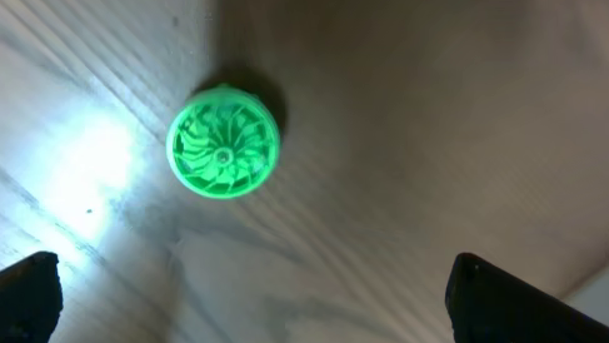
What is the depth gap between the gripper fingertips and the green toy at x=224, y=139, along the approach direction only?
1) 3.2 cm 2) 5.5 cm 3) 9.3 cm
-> 3)
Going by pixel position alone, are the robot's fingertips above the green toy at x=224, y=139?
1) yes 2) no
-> 2)
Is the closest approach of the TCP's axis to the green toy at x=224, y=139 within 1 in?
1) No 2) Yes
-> 2)
